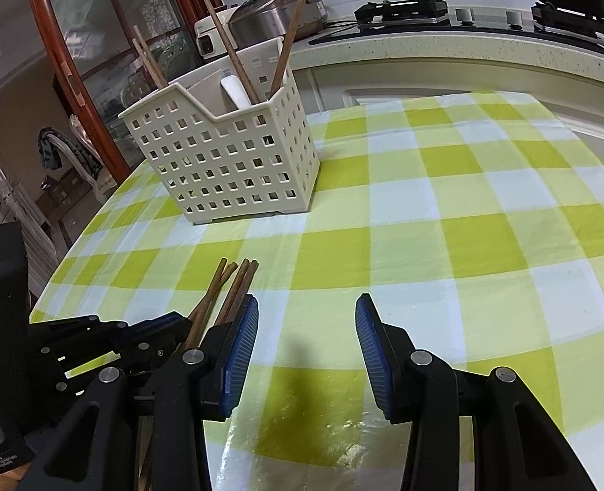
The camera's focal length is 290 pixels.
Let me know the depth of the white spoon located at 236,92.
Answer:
Roughly 9.2 inches.
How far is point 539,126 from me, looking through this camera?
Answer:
Roughly 9.7 inches.
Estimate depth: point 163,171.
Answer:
Roughly 10.1 inches.
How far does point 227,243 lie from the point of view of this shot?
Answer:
Roughly 10.5 inches.
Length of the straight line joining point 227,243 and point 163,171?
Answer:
Roughly 3.9 inches.
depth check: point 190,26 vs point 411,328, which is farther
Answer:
Point 190,26.
